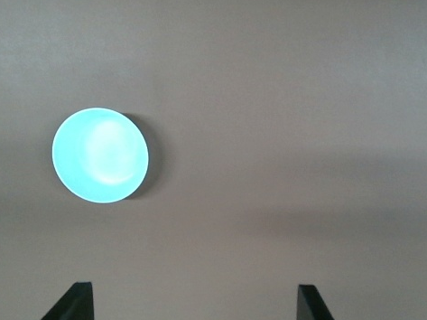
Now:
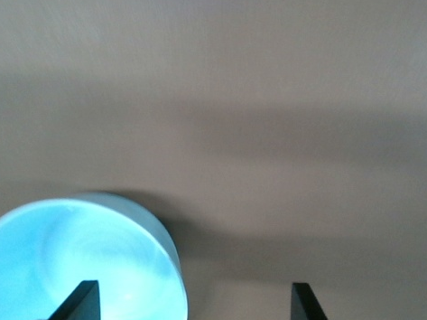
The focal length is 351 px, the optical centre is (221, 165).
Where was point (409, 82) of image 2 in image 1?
[241, 54]
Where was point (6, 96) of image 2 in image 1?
[62, 71]
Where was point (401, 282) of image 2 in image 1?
[254, 152]
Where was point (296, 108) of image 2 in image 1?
[192, 69]
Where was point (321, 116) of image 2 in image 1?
[204, 71]
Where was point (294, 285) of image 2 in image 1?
on the gripper
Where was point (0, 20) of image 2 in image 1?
[59, 38]
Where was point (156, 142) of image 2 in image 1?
[131, 88]
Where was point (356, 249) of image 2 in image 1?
[229, 136]
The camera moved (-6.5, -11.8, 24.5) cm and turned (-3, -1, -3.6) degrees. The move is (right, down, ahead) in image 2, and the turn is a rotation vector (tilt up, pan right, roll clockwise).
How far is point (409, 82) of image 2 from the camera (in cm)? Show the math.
Match in image 1: (241, 54)
Lens distortion: small
With the camera's turn undone = (241, 54) rotated by (3, 1, 3.6) degrees = (255, 35)
Disparity in x = 255 - 409 = -154 px
Pixels from centre = 255 - 221 = 34 px
Depth = (focal length * move right - pixels from centre * move ahead) / disparity = (351 * (-6.5) - 34 * 24.5) / (-154) = (-2281.5 - 833) / (-154) = -3114.5 / (-154) = 20.2 cm
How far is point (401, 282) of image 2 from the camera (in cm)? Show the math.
Match in image 1: (254, 152)
Lens distortion: small
With the camera's turn undone = (254, 152) rotated by (3, 1, 3.6) degrees = (262, 136)
Disparity in y = 136 - 282 = -146 px
Pixels from centre = 136 - 165 = -29 px
Depth = (focal length * move down - pixels from centre * move ahead) / disparity = (351 * (-11.8) - (-29) * 24.5) / (-146) = (-4141.8 - (-710.5)) / (-146) = -3431.3 / (-146) = 23.5 cm
